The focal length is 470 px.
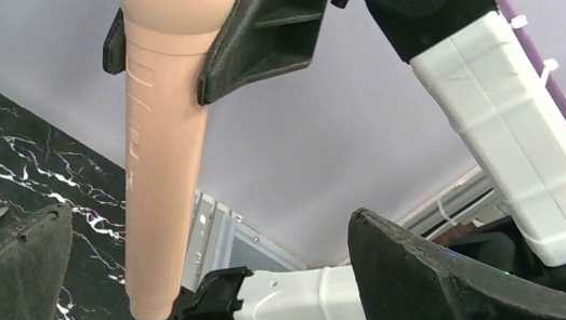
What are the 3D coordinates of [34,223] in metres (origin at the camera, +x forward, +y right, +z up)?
(0.116, -0.066, -0.017)

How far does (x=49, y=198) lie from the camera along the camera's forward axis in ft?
1.825

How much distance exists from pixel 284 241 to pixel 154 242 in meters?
0.610

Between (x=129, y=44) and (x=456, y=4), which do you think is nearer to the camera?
(x=129, y=44)

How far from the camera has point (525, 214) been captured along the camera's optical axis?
0.339 metres

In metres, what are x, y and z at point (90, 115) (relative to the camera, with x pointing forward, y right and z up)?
(0.659, -0.284, 0.067)

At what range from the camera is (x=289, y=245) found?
0.824 meters

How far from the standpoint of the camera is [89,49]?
23.80 inches

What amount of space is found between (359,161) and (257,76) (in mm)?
535

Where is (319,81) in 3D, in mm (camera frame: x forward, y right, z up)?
(639, 47, 105)

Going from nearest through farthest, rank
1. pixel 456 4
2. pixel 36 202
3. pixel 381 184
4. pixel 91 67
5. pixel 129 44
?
pixel 129 44
pixel 456 4
pixel 36 202
pixel 91 67
pixel 381 184

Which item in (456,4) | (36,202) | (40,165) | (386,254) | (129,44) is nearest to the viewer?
(386,254)

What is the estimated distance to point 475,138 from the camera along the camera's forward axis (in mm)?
321

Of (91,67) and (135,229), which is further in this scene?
(91,67)

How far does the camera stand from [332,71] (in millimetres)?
630

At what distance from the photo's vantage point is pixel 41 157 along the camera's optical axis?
587 mm

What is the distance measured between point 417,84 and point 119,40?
0.531 m

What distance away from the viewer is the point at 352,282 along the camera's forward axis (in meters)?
0.416

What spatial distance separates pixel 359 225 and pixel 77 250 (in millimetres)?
486

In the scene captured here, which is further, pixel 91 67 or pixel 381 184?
pixel 381 184

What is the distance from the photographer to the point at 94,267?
53.8 cm

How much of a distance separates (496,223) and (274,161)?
1.187 feet

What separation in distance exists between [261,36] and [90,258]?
0.449m
